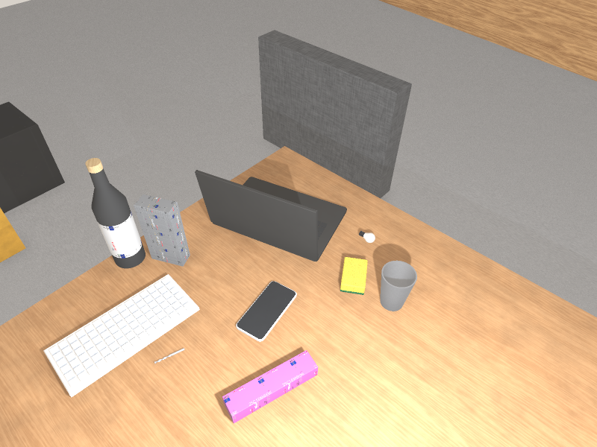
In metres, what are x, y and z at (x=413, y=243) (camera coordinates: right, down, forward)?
(0.304, 0.054, 1.181)

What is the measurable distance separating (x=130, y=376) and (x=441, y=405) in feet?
2.053

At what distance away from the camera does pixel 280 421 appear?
2.804ft

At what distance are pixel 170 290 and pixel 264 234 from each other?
0.265m

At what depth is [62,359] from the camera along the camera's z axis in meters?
0.919

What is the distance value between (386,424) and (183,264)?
59.5 cm

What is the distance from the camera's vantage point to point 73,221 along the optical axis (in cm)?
228.3

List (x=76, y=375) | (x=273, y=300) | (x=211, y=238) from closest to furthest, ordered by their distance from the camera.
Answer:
(x=76, y=375)
(x=273, y=300)
(x=211, y=238)

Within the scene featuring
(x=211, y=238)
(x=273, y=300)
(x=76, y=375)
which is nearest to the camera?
(x=76, y=375)

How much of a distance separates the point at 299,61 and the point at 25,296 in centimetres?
167.6

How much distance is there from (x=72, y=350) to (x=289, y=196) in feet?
2.187

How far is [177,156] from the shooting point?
267.5 centimetres

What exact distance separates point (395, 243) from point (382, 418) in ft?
1.525

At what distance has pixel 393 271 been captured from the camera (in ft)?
3.351

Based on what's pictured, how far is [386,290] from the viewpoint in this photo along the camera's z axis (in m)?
0.984

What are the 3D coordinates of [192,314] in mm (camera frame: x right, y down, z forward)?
(-241, 206, 1014)

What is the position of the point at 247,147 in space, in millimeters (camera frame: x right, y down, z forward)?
(-314, -465, 2748)

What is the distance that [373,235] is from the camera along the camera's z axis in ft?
3.824

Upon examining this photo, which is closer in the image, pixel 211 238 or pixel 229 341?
pixel 229 341

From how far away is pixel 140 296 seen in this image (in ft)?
3.395

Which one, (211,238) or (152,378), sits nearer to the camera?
(152,378)

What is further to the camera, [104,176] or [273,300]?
[273,300]

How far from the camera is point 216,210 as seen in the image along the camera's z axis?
115.7 cm
